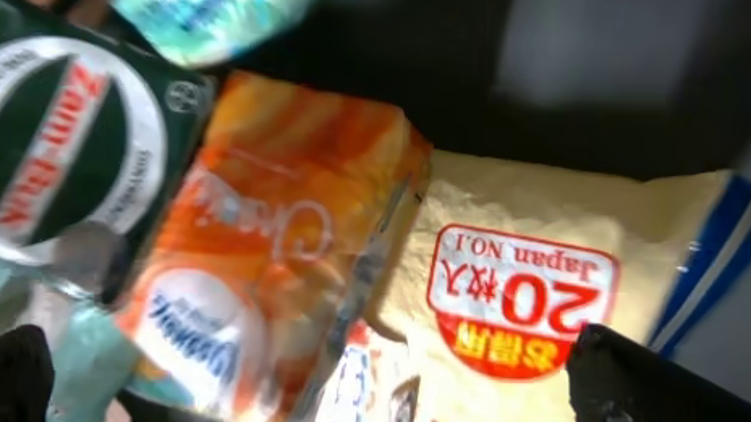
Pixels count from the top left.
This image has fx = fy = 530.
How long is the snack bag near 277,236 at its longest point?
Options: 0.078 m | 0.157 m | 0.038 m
0.078 m
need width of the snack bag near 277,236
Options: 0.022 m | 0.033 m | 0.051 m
0.051 m
